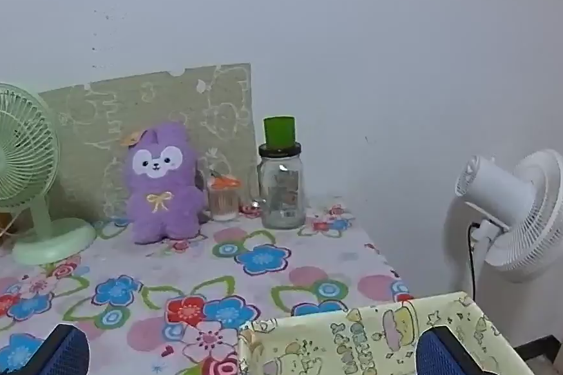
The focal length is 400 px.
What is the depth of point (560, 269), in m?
0.956
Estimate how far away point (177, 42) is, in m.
0.689
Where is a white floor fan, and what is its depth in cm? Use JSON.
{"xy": [531, 209], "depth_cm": 63.6}
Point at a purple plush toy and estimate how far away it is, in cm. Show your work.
Location: (163, 206)
Edge pixels: (126, 186), (195, 178)
Span in pixels = sqrt((195 - 126)^2 + (186 - 178)^2) = 69 px
Actual span: about 12.5 cm
Depth = focal length * actual span / span in pixels = 400 * 12.5 / 69 = 72.5 cm
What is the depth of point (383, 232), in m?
0.865
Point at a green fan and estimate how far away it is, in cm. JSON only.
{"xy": [2, 151], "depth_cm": 50.9}
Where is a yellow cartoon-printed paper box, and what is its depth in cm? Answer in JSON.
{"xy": [363, 352], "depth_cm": 30.6}
